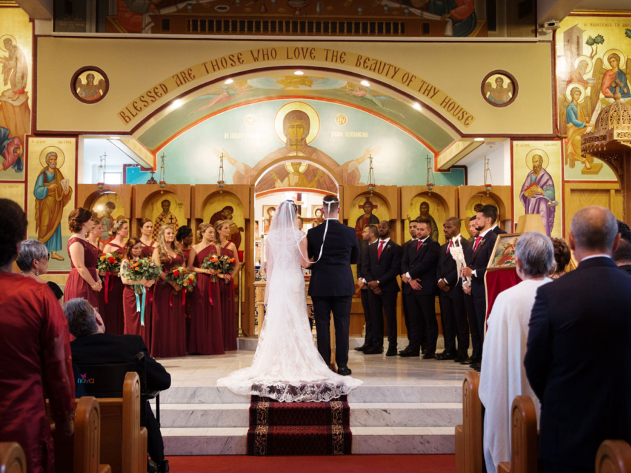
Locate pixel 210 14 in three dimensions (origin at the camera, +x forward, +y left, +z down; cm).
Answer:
(982, 176, -371)

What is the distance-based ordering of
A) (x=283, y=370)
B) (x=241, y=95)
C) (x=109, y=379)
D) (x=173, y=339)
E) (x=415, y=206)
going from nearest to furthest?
(x=109, y=379) → (x=283, y=370) → (x=173, y=339) → (x=415, y=206) → (x=241, y=95)

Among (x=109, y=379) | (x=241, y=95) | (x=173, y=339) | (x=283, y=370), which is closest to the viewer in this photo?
(x=109, y=379)

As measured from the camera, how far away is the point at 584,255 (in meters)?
2.47

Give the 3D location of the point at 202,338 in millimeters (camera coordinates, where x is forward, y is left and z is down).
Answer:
(8759, 1688, 1522)

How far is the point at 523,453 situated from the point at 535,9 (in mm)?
9152

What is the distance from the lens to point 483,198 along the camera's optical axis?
1037cm

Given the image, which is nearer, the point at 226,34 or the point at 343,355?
the point at 343,355

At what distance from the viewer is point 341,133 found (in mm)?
14909

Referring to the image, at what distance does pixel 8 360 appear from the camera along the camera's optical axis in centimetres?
229

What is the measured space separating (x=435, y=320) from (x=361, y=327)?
2.82 meters

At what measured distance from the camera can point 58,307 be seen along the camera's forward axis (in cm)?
245

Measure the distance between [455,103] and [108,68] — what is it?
5747 mm

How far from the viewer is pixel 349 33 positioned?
9868 mm

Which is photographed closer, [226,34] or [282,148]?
[226,34]

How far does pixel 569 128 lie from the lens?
33.6ft

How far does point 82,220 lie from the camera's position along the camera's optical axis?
7.04m

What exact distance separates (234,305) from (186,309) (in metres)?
0.86

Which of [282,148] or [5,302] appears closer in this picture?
[5,302]

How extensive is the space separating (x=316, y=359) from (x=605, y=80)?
7660mm

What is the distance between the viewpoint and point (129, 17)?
9693mm

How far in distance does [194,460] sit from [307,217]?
12.4 meters

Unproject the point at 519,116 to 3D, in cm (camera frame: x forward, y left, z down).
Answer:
(980, -339, -199)
